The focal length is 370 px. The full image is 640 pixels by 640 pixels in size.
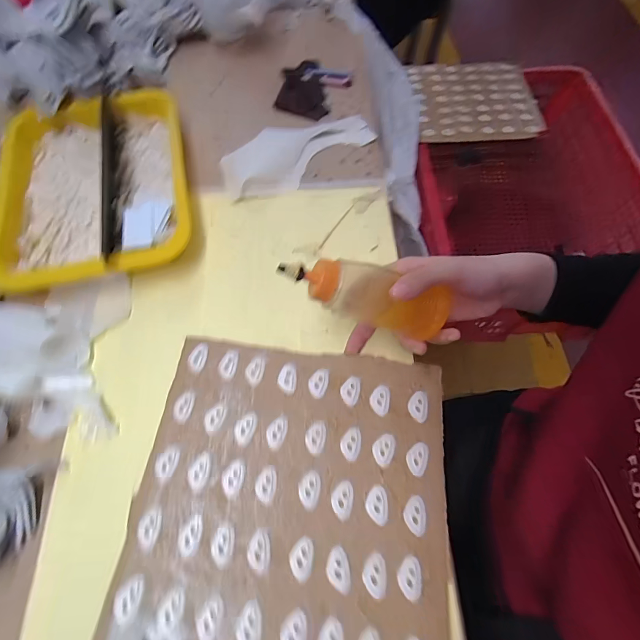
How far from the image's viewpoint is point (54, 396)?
1.061 ft

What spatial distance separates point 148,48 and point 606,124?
98.0 cm

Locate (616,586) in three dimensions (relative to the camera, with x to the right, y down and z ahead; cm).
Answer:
(18.6, 16.6, 25.6)

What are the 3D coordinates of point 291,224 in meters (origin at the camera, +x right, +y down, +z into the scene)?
(-0.034, -0.110, 0.411)

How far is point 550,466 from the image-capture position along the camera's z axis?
0.34 m

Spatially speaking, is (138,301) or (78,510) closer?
(78,510)

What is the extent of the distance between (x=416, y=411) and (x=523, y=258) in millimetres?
167

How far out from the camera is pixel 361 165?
0.45 metres

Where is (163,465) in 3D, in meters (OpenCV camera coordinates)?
(-0.129, 0.116, 0.306)

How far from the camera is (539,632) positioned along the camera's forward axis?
1.146 ft

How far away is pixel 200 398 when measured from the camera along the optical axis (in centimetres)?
33.1

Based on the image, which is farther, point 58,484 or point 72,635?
point 58,484

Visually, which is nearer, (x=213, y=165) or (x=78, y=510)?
(x=78, y=510)

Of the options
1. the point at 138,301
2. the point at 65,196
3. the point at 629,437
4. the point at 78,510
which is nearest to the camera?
the point at 629,437

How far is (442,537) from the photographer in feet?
0.99

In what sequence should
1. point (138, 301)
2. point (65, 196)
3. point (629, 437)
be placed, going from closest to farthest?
point (629, 437) → point (138, 301) → point (65, 196)

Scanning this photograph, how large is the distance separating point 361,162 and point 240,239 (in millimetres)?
184

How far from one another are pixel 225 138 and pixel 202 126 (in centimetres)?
3.3

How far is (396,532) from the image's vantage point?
0.30 metres

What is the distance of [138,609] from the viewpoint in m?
0.26

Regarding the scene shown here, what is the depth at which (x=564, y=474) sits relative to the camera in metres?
0.33

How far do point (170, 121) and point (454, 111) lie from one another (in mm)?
620

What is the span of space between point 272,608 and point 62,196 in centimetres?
44.5
